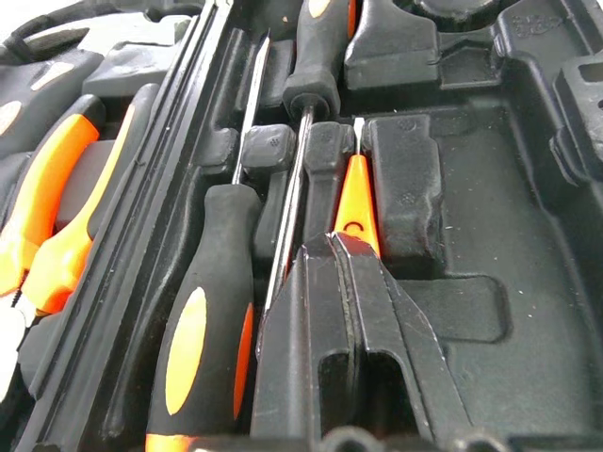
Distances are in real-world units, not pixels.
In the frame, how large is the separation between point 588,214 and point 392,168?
0.169ft

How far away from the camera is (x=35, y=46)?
0.205m

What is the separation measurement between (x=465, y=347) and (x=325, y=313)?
3.6 centimetres

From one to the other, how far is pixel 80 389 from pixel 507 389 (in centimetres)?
10.5

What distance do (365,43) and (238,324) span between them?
0.374ft

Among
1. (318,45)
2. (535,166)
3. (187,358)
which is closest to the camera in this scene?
(187,358)

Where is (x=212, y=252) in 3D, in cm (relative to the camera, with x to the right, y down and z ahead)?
(-2.6, 0.7, 10.7)

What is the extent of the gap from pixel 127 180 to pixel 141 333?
51mm

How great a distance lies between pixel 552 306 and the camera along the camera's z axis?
96 millimetres

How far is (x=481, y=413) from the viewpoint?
0.086 m

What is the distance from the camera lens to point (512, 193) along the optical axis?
0.376ft

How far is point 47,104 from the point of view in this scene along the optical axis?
0.163 metres

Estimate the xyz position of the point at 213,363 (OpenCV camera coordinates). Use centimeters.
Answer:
(-2.2, 3.4, 9.1)

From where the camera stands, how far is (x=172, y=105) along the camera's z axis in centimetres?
14.0

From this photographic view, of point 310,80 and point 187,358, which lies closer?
point 187,358

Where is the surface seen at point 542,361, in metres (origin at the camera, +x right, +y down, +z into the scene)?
(0.059, 0.033, 0.091)

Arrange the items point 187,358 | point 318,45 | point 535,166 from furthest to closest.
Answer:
1. point 318,45
2. point 535,166
3. point 187,358

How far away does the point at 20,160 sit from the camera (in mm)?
147

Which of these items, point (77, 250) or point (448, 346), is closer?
point (448, 346)

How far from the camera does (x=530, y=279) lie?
0.101 meters

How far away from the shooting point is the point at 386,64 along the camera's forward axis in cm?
13.8

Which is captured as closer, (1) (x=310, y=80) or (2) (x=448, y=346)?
(2) (x=448, y=346)

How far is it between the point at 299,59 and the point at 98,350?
0.397 feet
